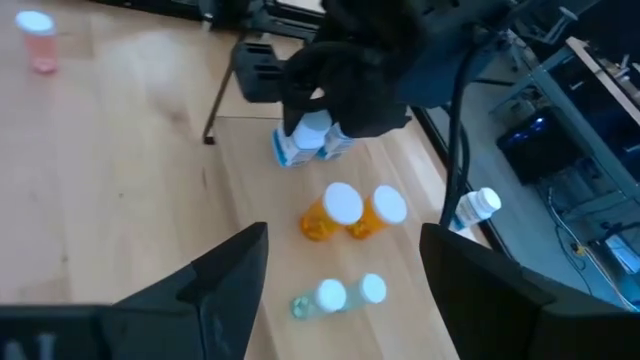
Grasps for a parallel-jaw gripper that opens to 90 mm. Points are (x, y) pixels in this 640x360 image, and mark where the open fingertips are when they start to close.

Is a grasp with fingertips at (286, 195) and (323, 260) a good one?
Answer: No

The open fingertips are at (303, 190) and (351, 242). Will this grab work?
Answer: Yes

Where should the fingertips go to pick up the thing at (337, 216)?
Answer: [[310, 189], [349, 238]]

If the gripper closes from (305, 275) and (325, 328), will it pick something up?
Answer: Yes

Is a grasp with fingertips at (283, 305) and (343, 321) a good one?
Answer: Yes

